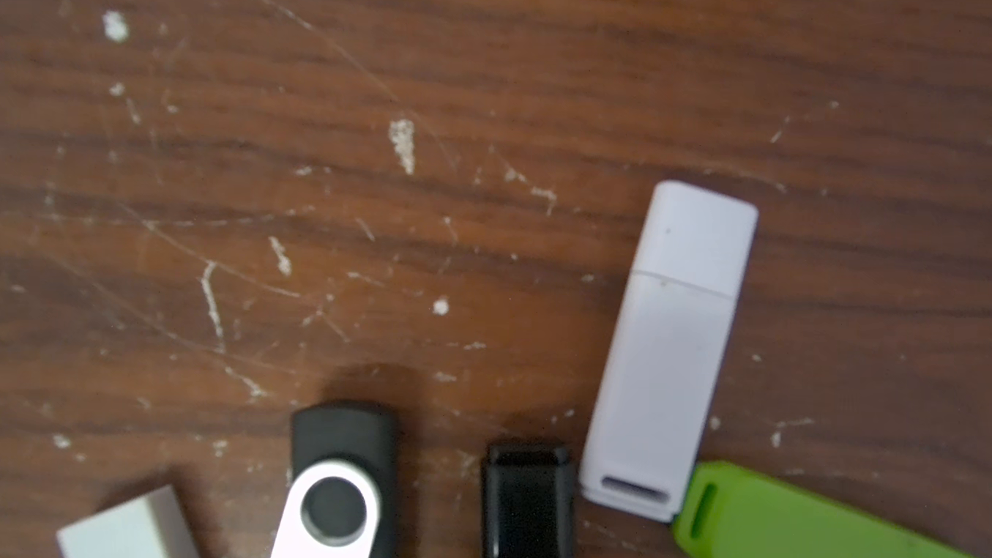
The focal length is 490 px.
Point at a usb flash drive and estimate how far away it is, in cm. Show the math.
Position in the image: (698, 233)
Endpoints: (613, 336), (719, 364)
Size in pixels = sqrt((719 - 613)^2 + (364 - 336)^2) = 110 px
Real size ≈ 2.0 cm
Depth = focal length * real size / size in pixels = 490 * 2.0 / 110 = 8.9 cm
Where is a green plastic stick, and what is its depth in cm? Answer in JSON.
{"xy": [766, 532], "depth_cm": 9.3}
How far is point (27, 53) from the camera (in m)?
0.099
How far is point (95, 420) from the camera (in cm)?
10.0
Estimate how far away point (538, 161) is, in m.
0.100
